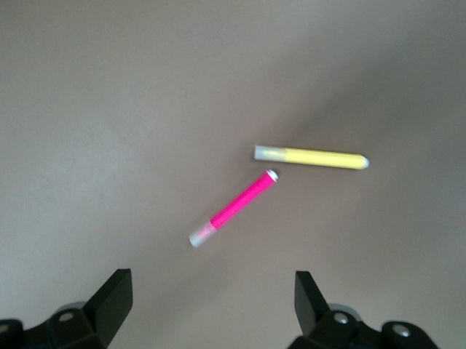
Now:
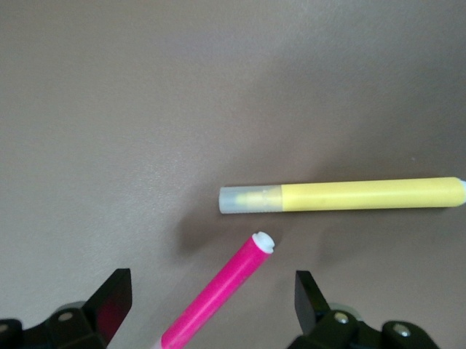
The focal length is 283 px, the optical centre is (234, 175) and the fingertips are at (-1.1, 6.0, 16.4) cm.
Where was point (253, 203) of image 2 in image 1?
[271, 155]
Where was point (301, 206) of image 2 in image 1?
[294, 160]
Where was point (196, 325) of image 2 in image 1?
[233, 213]
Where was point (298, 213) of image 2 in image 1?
[291, 163]
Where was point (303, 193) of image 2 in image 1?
[296, 153]
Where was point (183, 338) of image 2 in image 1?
[225, 220]
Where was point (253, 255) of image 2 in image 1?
[268, 181]
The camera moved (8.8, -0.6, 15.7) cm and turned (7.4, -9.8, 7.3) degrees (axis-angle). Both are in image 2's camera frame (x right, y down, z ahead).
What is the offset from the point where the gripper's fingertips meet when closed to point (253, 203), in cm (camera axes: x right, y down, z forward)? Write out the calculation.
In image 1: (271, 155)
Lens distortion: small
Corrected for the turn = (271, 155) rotated by (-7.4, 9.8, -7.3) degrees = (321, 184)
Disparity in x = 321 − 253 = 68 px
Pixels from centre = 321 − 234 = 87 px
Depth = (focal length × move right − pixels from centre × move ahead) ÷ disparity = (283 × 8.8 − 87 × 15.7) ÷ 68 = (2490.4 − 1365.9) ÷ 68 = 1124.5 ÷ 68 = 16.5 cm
Right of the camera = (x − centre x) × depth ÷ focal length = (253 − 234) × 16.5 ÷ 283 = 1.1 cm
Down from the camera = (y − centre y) × depth ÷ focal length = (203 − 175) × 16.5 ÷ 283 = 1.6 cm
Offset = (right, down, depth) − fingertips = (1.1, 1.6, 16.5) − (-1.1, 6.0, 16.4) = (2.2, -4.4, 0.1) cm
Between the fingers? no
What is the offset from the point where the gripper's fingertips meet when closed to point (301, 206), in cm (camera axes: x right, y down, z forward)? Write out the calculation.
In image 1: (294, 160)
Lens distortion: small
Corrected for the turn = (294, 160) rotated by (-7.4, 9.8, -7.3) degrees = (347, 186)
Disparity in x = 347 − 301 = 46 px
Pixels from centre = 347 − 234 = 113 px
Depth = (focal length × move right − pixels from centre × move ahead) ÷ disparity = (283 × 8.8 − 113 × 15.7) ÷ 46 = (2490.4 − 1774.1) ÷ 46 = 716.3 ÷ 46 = 15.6 cm
Right of the camera = (x − centre x) × depth ÷ focal length = (301 − 234) × 15.6 ÷ 283 = 3.7 cm
Down from the camera = (y − centre y) × depth ÷ focal length = (206 − 175) × 15.6 ÷ 283 = 1.7 cm
Offset = (right, down, depth) − fingertips = (3.7, 1.7, 15.6) − (-1.1, 6.0, 16.4) = (4.8, -4.3, -0.8) cm
Between the fingers? no
